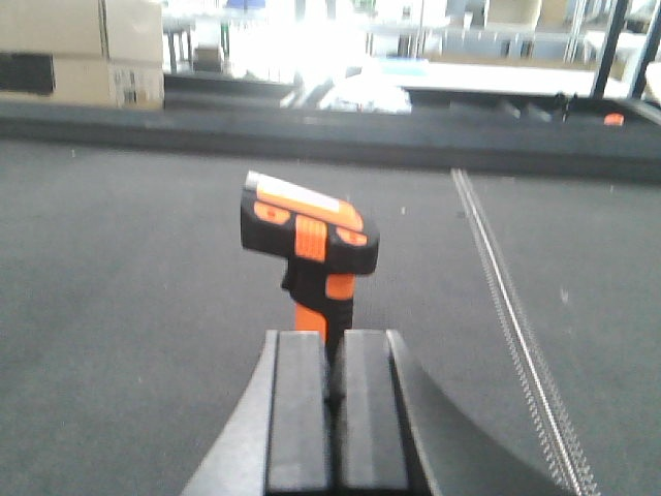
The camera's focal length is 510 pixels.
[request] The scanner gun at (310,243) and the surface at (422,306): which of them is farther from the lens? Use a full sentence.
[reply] Of the scanner gun at (310,243) and the surface at (422,306), the camera is farther from the surface at (422,306).
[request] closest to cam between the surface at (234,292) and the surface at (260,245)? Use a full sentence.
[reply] Between the surface at (234,292) and the surface at (260,245), the lens is nearest to the surface at (260,245).
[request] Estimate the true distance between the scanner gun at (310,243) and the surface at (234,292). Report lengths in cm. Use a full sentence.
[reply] The direct distance between the scanner gun at (310,243) and the surface at (234,292) works out to 25.1 cm.
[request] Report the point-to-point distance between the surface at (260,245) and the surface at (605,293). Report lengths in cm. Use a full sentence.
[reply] The Euclidean distance from the surface at (260,245) to the surface at (605,293) measures 44.1 cm.
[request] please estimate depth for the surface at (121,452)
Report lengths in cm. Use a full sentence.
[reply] The camera depth at the surface at (121,452) is 36.9 cm.
